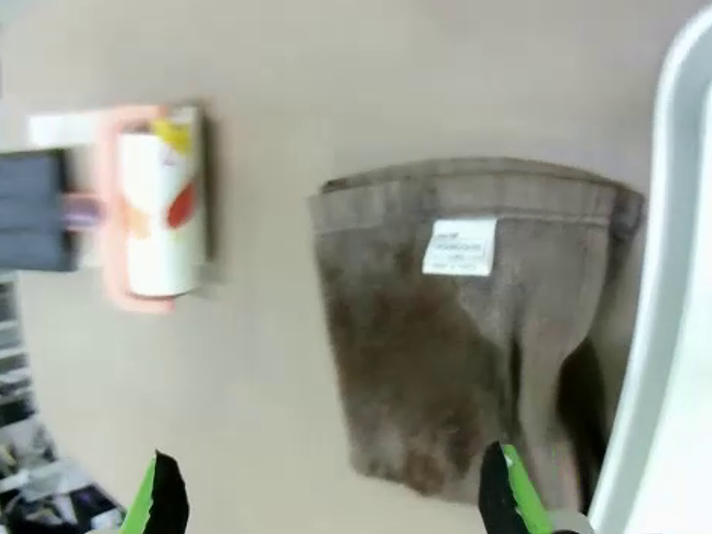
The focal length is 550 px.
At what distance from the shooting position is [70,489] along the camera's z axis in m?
1.95

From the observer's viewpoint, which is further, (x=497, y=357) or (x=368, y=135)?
(x=368, y=135)

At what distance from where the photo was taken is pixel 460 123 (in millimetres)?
243

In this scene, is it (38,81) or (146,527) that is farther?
(38,81)

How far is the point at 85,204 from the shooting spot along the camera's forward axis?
329 mm

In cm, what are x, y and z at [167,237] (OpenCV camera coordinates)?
(-11.6, -1.9, 33.1)

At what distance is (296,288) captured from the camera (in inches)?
12.76

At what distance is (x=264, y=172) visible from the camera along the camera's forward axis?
0.32 meters

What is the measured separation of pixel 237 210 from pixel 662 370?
26.0cm

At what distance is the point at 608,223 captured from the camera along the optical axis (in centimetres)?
19.9

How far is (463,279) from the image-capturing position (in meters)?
0.24

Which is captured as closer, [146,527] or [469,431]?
[146,527]

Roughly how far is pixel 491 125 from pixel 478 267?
6.3 cm

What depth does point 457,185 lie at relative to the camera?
233mm

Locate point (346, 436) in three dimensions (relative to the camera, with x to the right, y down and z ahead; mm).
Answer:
(-5, 100, 319)

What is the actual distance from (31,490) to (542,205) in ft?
7.87

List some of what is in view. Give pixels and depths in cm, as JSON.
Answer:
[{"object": "cloth", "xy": [469, 334], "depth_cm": 24.0}]

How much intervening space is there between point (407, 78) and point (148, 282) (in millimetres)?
200
